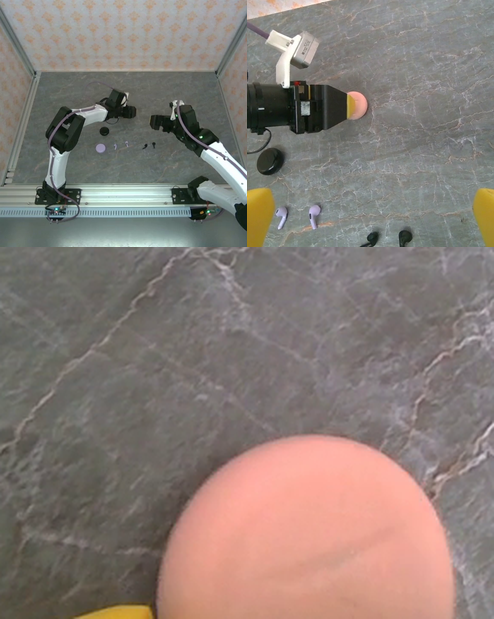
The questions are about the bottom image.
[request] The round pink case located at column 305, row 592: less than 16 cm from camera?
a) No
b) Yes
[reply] b)
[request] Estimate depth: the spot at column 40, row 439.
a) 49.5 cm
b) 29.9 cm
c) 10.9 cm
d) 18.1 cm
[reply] c)
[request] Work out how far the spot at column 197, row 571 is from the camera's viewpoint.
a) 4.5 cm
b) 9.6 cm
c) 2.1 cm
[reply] b)
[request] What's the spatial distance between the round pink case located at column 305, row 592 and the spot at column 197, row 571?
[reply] 1.6 cm.
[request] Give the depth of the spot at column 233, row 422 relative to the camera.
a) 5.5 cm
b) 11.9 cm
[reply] b)
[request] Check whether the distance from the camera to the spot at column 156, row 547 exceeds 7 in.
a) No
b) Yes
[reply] a)
